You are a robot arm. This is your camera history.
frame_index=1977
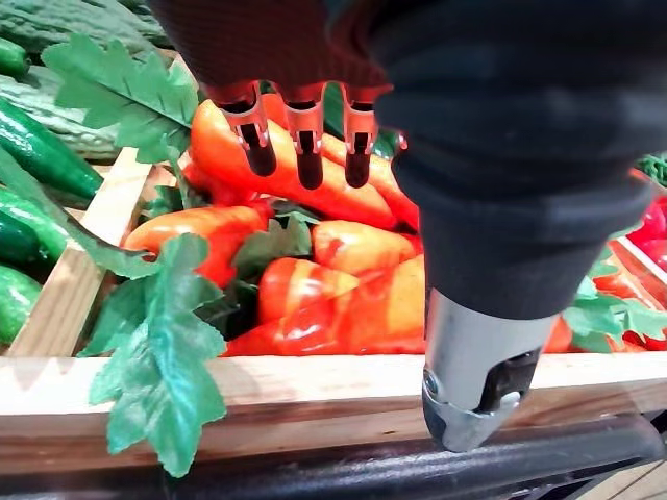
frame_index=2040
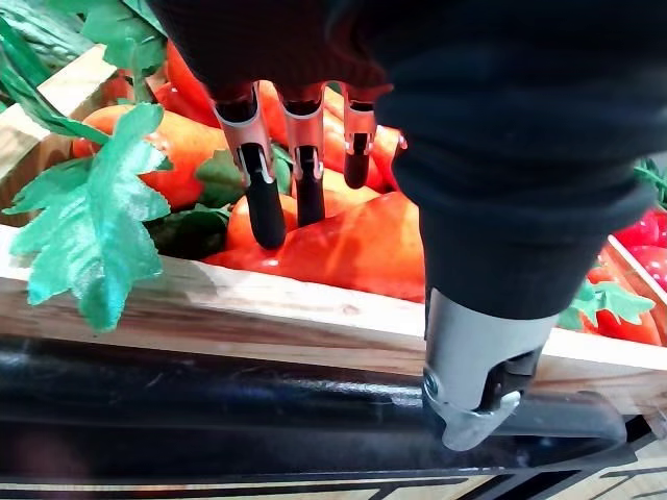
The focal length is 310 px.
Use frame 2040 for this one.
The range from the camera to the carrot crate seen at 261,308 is 114 mm.
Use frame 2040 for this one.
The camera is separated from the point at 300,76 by 79 mm.
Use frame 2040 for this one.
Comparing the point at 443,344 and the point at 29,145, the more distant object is the point at 29,145.
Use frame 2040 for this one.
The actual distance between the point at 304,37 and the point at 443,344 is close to 77 mm.
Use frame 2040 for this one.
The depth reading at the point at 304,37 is 65 mm.
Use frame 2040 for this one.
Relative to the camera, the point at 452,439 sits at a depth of 99 mm.
